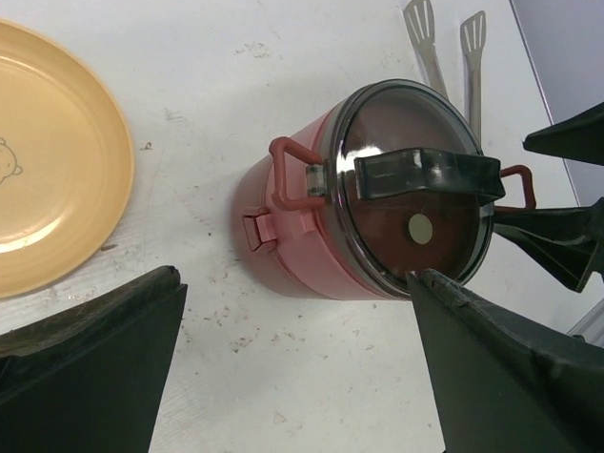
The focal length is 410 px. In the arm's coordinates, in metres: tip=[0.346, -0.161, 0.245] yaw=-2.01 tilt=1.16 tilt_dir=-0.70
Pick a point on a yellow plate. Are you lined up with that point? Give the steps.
Yellow plate: at (24, 159)
Spot straight below the gripper: (164, 296)
Offset right in the picture ≈ -0.111 m
Offset up in the picture ≈ 0.098 m
Picture right, in the arm's axes = (cos(yaw), sin(yaw)) = (cos(-2.01), sin(-2.01)) = (-0.425, -0.905)
Picture up, in the arm's axes = (-sin(yaw), cos(yaw)) = (0.905, -0.425)
Move = offset right × picture right + offset up × picture up = -0.111 × (-0.425, -0.905) + 0.098 × (0.905, -0.425) = (0.136, 0.059) m
Target = tip + move = (0.346, -0.161) + (0.136, 0.059) = (0.482, -0.102) m
Length of the move = √(0.136² + 0.059²) = 0.148 m
Lined up (within 0.02 m)? 0.148 ≥ 0.02, so no
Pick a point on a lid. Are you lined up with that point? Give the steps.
Lid: at (422, 229)
Spot straight below the gripper: (164, 296)
Offset right in the picture ≈ 0.129 m
Offset up in the picture ≈ 0.043 m
Picture right, in the arm's axes = (cos(yaw), sin(yaw)) = (cos(-2.01), sin(-2.01)) = (-0.425, -0.905)
Picture up, in the arm's axes = (-sin(yaw), cos(yaw)) = (0.905, -0.425)
Move = offset right × picture right + offset up × picture up = 0.129 × (-0.425, -0.905) + 0.043 × (0.905, -0.425) = (-0.016, -0.135) m
Target = tip + move = (0.346, -0.161) + (-0.016, -0.135) = (0.330, -0.296) m
Length of the move = √((-0.016)² + (-0.135)²) = 0.136 m
Lined up (within 0.02 m)? 0.136 ≥ 0.02, so no
